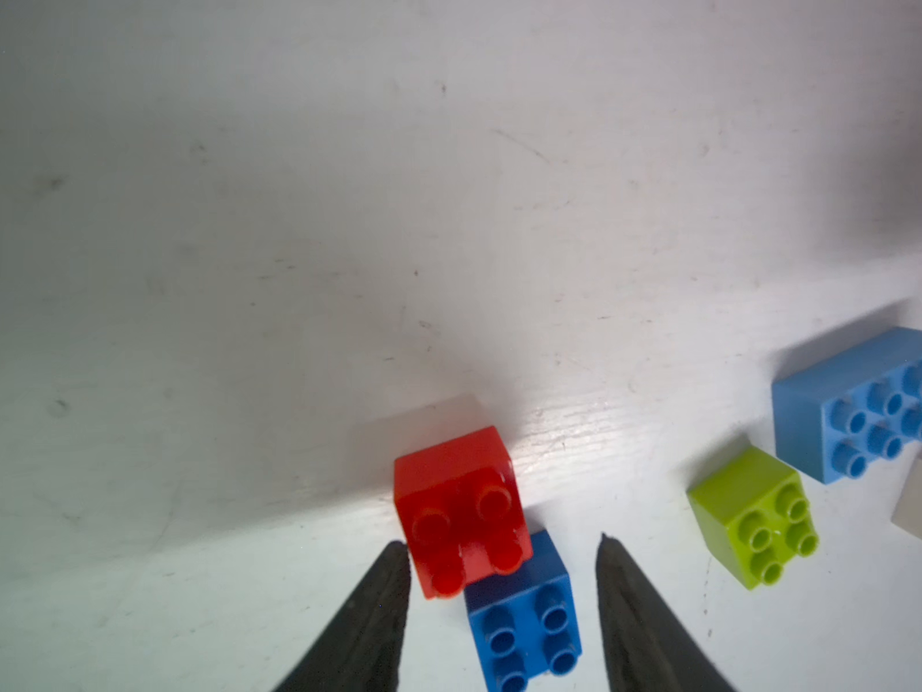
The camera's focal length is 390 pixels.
### Check the distance from my fingertips to the dark blue square plastic brick @ column 522, row 612. Use cm. Round it.
The dark blue square plastic brick @ column 522, row 612 lies roughly 3 cm from the fingertips.

### left or right for the red square plastic brick @ column 461, row 508
In this image, the red square plastic brick @ column 461, row 508 sits on the gripper's left.

